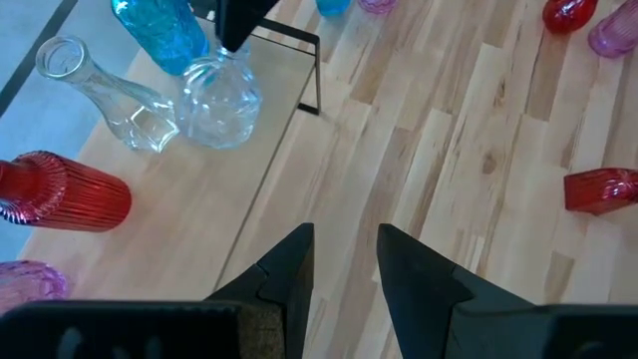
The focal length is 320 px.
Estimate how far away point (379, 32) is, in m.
0.54
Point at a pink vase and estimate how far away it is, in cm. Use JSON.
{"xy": [614, 33], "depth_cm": 49.6}
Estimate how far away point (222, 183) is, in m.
0.34
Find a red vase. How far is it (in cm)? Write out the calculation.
Location: (61, 194)
Opposite edges: (60, 228), (68, 160)
Size in the image = sqrt((68 - 60)**2 + (228 - 160)**2) = 68 px
True size ~ 5.7 cm
Distance from the camera = focal length * true size / size in the image = 320 * 5.7 / 68 = 26.8 cm
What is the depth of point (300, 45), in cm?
36.9
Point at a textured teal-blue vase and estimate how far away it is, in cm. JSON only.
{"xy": [158, 20], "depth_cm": 28.7}
